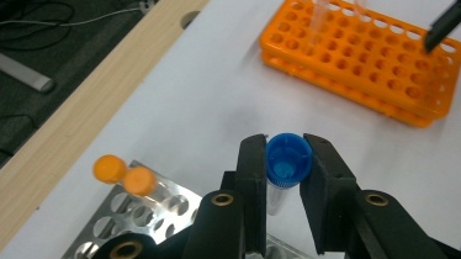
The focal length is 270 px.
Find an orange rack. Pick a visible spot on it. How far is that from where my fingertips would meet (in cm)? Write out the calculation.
Where the fingertips would meet: at (283, 154), depth: about 11.2 cm
Orange rack: at (365, 59), depth: about 34.0 cm
Forward = object depth - fingertip depth = 34.0 - 11.2 = 22.8 cm
Right of the fingertips: about 12.7 cm
Down from the fingertips: about -10.8 cm
Distance = sqrt(forward^2 + right^2 + down^2) = sqrt(22.8^2 + 12.7^2 + (-10.8)^2) = 28.2 cm
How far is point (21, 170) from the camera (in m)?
0.349
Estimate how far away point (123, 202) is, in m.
0.240
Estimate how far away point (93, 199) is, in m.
0.313
